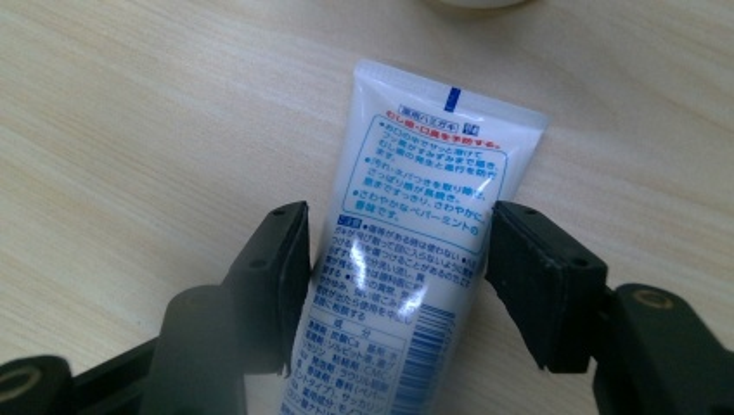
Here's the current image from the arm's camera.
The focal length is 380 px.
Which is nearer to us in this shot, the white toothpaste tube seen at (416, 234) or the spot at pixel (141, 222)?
That's the white toothpaste tube seen at (416, 234).
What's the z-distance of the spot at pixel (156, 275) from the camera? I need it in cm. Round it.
13 centimetres, roughly.
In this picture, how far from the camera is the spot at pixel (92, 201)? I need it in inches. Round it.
Approximately 5 inches.
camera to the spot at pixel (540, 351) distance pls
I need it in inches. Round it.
The spot at pixel (540, 351) sits about 3 inches away.
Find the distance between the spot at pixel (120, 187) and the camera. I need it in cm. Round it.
It's 14 centimetres away.
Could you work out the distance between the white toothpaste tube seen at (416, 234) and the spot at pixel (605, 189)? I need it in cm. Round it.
Best guess: 7 centimetres.
